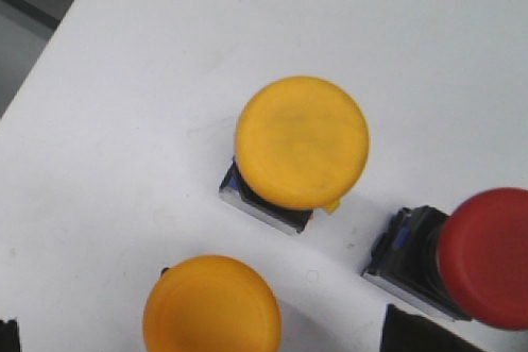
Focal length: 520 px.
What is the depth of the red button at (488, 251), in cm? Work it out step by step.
Real size ≈ 3.6 cm
Endpoints: (488, 190), (488, 323)
Size in pixels = 323 - 190 = 133 px
Distance from the camera = focal length × real size / size in pixels = 520 × 3.6 / 133 = 14.1 cm
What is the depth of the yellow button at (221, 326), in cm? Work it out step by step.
Real size ≈ 3.8 cm
Endpoints: (143, 326), (280, 326)
Size in pixels = 280 - 143 = 137 px
Distance from the camera = focal length × real size / size in pixels = 520 × 3.8 / 137 = 14.4 cm
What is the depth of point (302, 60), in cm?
22.8
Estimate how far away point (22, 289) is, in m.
0.219
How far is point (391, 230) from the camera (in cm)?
20.4
